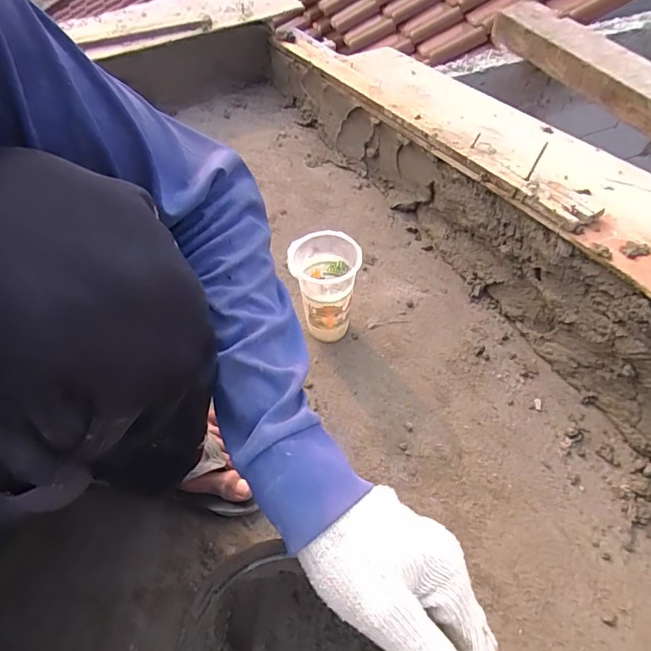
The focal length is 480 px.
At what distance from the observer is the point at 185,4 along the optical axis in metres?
1.065

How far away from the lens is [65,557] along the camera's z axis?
53.0cm

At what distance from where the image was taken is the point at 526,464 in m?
0.598

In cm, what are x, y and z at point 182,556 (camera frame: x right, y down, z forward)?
(-16.2, 26.2, 54.4)

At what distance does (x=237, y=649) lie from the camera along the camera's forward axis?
39.0 centimetres

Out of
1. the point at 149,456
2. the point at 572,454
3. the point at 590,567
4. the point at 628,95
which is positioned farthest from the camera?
the point at 628,95

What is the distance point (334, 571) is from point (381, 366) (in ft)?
1.442

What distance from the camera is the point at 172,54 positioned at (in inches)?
40.79

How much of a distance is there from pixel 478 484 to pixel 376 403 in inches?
6.37

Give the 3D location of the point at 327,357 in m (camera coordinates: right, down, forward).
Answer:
(0.002, 0.046, 0.700)

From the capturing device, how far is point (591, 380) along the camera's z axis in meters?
0.628

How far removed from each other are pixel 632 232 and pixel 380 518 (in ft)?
1.595

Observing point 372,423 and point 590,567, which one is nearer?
point 590,567

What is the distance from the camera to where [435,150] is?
0.725 m

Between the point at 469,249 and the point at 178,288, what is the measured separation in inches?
23.62

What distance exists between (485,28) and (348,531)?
229.4cm

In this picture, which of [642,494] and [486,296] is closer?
[642,494]

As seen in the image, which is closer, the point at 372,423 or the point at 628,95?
the point at 372,423

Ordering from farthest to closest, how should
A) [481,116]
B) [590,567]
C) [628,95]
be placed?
1. [628,95]
2. [481,116]
3. [590,567]

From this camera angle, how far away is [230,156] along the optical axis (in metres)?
0.377

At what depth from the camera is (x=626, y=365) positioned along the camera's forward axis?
22.57 inches

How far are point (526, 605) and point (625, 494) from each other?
18.1 cm

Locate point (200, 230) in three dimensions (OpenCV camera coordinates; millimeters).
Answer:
(-86, -66, 335)
